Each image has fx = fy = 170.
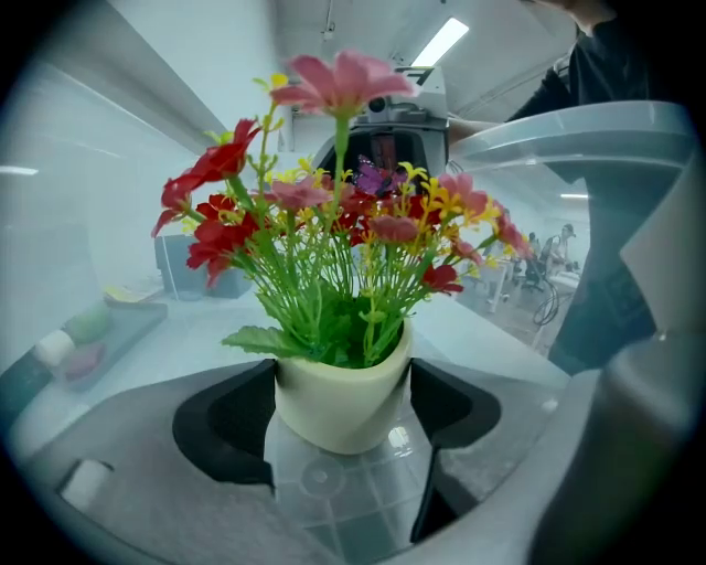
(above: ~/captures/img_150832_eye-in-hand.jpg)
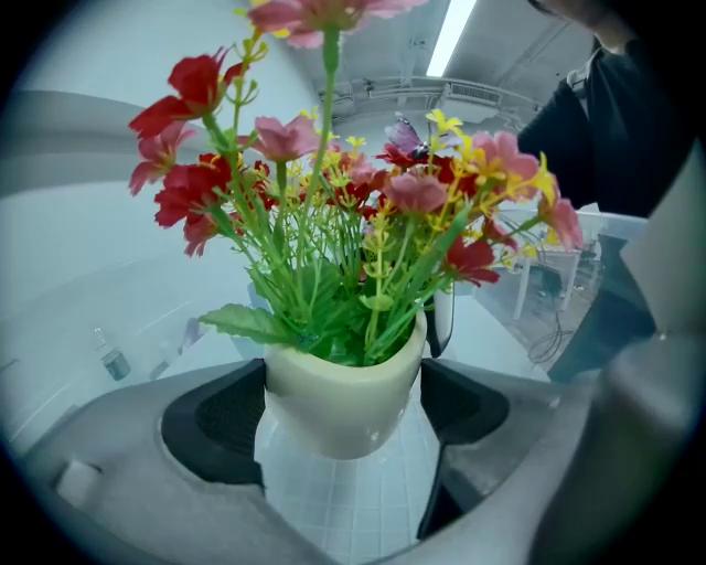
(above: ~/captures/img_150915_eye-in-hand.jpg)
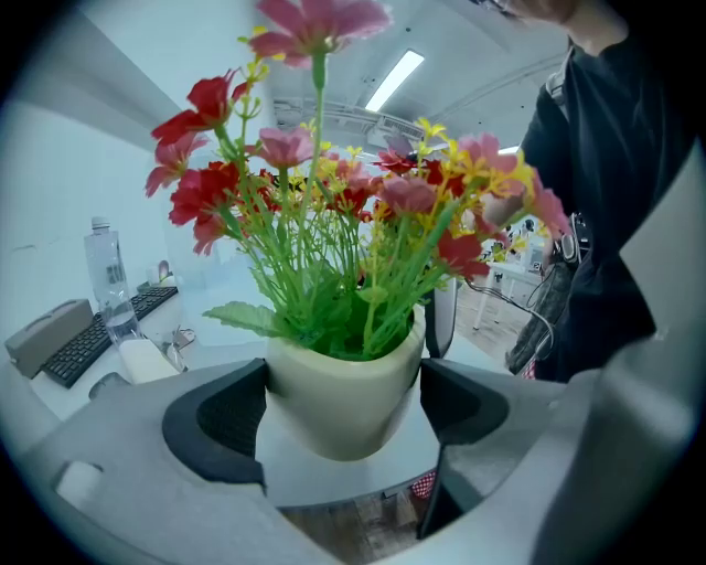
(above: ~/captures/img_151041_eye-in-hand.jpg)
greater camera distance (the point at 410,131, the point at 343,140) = The point at 343,140.
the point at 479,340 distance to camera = 1.41 m.
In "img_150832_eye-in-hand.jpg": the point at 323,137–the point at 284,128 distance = 1.01 m.
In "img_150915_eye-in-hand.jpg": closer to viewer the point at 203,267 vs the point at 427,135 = The point at 203,267.
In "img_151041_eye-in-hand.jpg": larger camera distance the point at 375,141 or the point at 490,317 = The point at 375,141.
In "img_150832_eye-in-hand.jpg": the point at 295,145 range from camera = 2.38 m.
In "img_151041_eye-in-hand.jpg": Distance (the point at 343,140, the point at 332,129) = 0.33 m.
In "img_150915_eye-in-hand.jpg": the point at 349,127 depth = 2.38 m.
